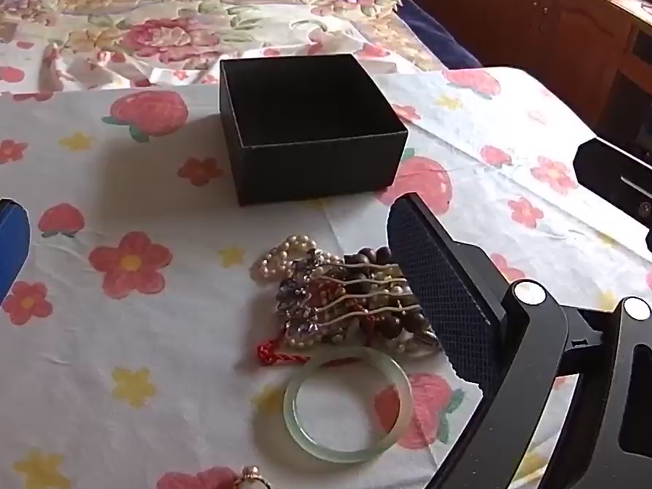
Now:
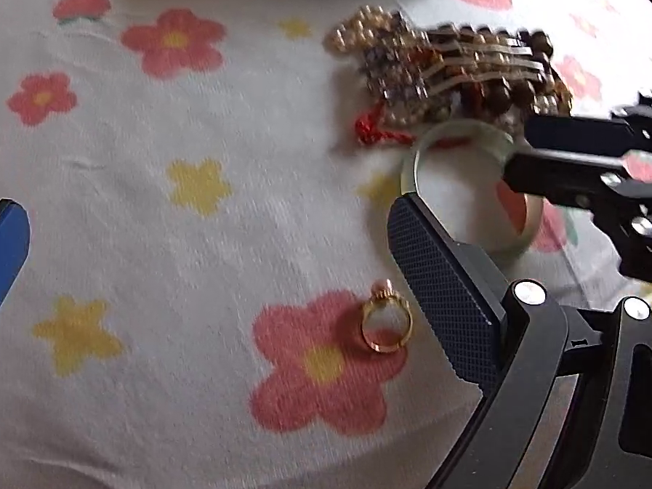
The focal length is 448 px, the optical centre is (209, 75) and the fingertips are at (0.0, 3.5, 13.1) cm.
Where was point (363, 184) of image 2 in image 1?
[256, 394]
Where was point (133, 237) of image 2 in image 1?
[84, 416]
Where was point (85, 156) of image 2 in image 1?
[55, 355]
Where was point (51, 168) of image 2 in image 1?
[31, 360]
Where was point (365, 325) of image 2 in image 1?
out of view
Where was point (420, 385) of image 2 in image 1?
out of view
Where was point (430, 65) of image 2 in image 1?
[335, 296]
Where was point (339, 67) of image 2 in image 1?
[260, 293]
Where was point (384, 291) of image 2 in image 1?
[251, 474]
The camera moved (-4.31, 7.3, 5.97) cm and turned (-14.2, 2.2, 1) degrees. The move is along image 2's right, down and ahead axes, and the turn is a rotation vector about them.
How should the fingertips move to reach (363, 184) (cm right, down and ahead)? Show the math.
Same point in image 1: (256, 394)
Lens distortion: noticeable, but triangulation still works here
With the camera's turn undone = (256, 394) rotated by (14.2, -2.2, -1) degrees = (238, 248)
Shift in x = 238 - 363 = -125 px
Pixels from centre = 238 - 209 = 29 px
Depth = (focal length * move right - pixels from centre * move ahead) / shift = (448 * (-4.31) - 29 * 5.97) / (-125) = (-1930.88 - 173.13) / (-125) = -2104.01 / (-125) = 16.8 cm
Right of the camera ≈ 6.1 cm
Down from the camera ≈ 4.4 cm
Offset = (right, down, depth) - fingertips = (6.1, 4.4, 16.8) - (0.0, 3.5, 13.1) = (6.1, 0.9, 3.7) cm
If I closed now, would that point be between the fingertips? no
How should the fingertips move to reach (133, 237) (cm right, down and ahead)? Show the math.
Same point in image 1: (84, 416)
Lens distortion: too large to triangulate
Depth by eye ≈ 15.5 cm
Right of the camera ≈ -2.8 cm
Down from the camera ≈ 5.9 cm
Offset = (right, down, depth) - fingertips = (-2.8, 5.9, 15.5) - (0.0, 3.5, 13.1) = (-2.8, 2.4, 2.4) cm
If I closed now, would that point be between the fingertips? no
